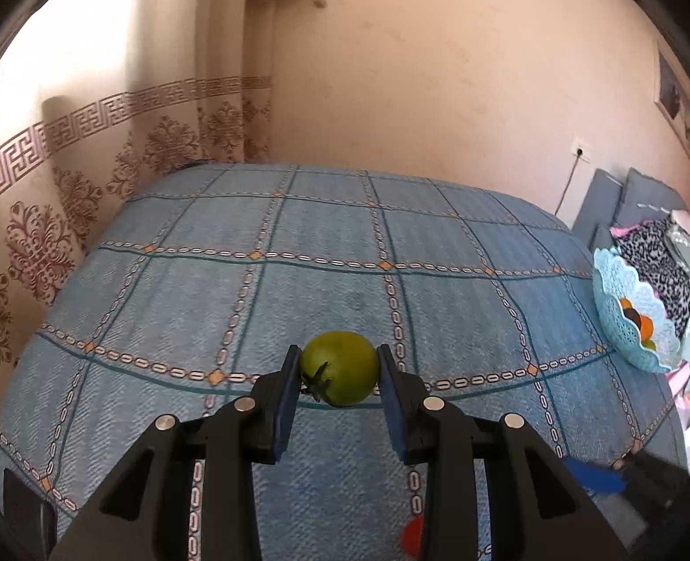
<question>So which is further, the spot at (526, 394) or the spot at (190, 462)?</question>
<answer>the spot at (526, 394)</answer>
<question>How far does the spot at (181, 118) lie from the point of view of this shot, in millimetres? Roughly is fine.</question>
<answer>approximately 398 millimetres</answer>
<question>how much deeper in the frame is the spot at (320, 69) than the spot at (364, 412)
[millimetres] Roughly is fine.</question>
<answer>approximately 643 millimetres</answer>
<question>Please tell me whether the spot at (492, 426) or the spot at (394, 291) is farther from the camera.</question>
<answer>the spot at (394, 291)</answer>
